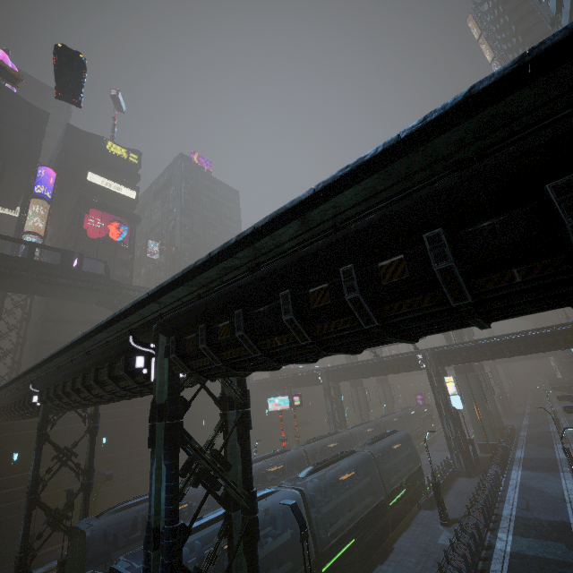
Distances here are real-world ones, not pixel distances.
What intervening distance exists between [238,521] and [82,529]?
9.58 m

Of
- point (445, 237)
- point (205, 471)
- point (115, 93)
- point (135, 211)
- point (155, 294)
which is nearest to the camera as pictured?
point (445, 237)

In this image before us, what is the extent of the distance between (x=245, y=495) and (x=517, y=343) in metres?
28.9

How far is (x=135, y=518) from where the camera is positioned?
51.3 feet

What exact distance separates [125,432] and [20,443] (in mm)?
8515

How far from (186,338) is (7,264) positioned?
31.9 meters

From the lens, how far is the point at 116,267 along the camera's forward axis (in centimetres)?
4694

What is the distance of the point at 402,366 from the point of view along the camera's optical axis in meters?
32.2

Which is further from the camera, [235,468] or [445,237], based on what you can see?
[235,468]

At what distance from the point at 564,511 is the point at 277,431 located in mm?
35030

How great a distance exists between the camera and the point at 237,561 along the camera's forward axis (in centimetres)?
877

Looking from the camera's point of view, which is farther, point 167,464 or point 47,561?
point 47,561

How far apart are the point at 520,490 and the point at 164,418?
29563 millimetres

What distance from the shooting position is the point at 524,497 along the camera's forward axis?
71.1 ft

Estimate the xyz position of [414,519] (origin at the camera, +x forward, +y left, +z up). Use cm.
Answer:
(2039, -914, -1660)

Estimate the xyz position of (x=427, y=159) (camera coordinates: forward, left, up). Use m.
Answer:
(3.91, -1.93, 1.73)

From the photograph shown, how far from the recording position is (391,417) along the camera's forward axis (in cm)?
4406

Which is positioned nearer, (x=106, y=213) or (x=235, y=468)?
(x=235, y=468)

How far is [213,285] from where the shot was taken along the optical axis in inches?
280

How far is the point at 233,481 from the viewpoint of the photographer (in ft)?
28.3

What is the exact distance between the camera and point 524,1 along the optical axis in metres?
50.1

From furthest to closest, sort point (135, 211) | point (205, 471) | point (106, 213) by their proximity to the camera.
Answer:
point (135, 211) → point (106, 213) → point (205, 471)

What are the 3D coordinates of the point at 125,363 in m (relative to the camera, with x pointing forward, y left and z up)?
(9.41, 5.28, -2.54)
